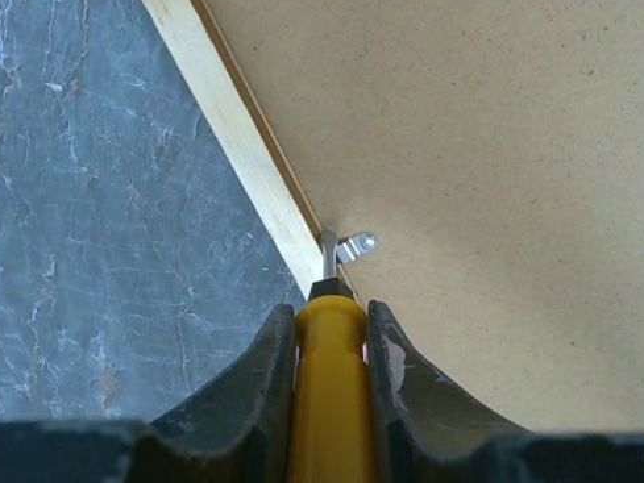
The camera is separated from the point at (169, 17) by 17.5 cm.
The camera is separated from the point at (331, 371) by 10.7 cm.
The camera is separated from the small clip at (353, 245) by 20.7 cm.
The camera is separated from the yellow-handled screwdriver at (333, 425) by 9.5 cm.
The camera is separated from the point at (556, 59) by 16.2 cm.
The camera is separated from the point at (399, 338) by 11.3 cm.
